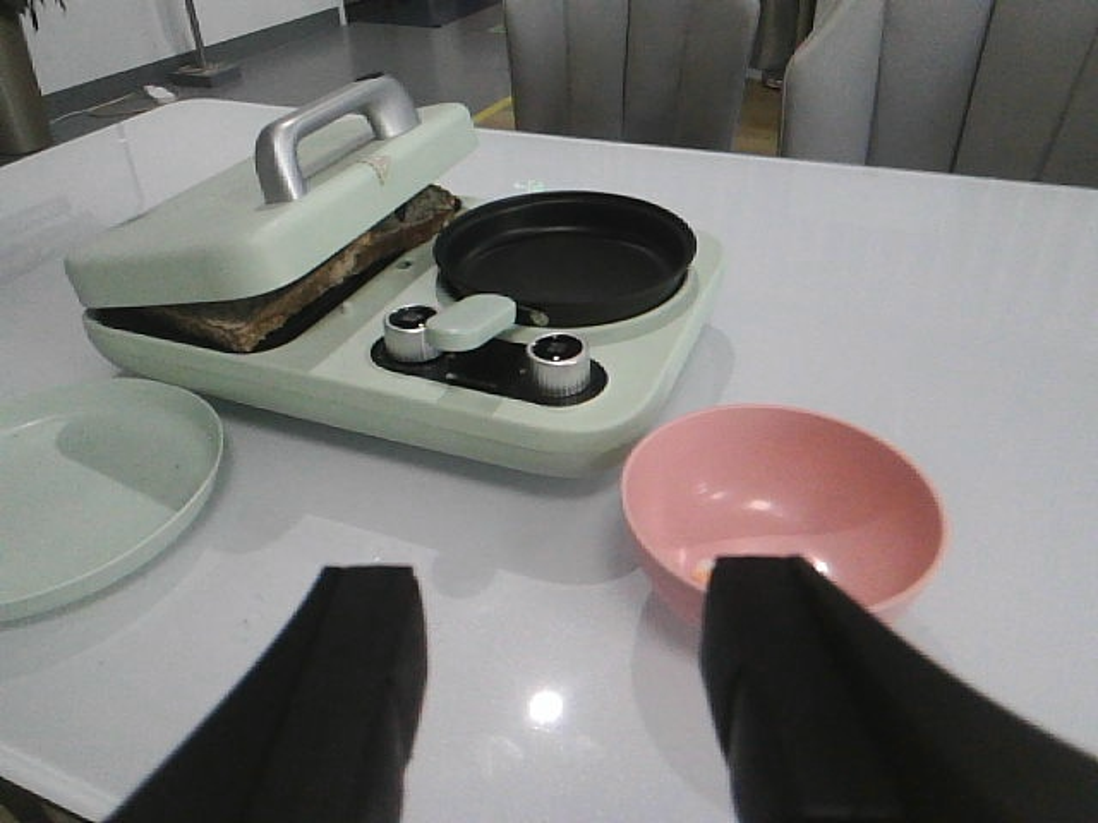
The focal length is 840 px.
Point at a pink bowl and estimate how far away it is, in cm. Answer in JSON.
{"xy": [772, 480], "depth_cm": 40.8}
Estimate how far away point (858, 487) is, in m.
0.393
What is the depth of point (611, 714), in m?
0.342
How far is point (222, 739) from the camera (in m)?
0.074
